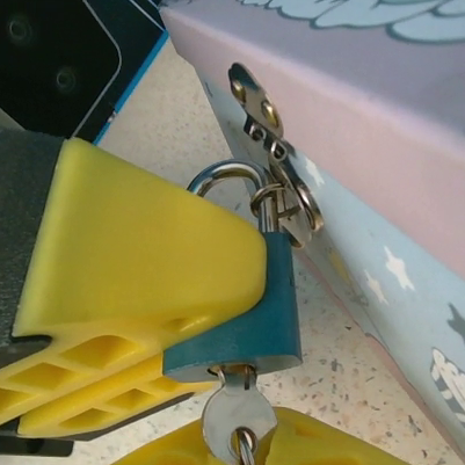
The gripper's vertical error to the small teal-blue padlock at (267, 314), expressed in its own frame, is 3 cm up.
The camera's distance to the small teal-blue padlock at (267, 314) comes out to 8 cm.
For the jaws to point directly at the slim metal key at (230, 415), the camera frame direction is up.
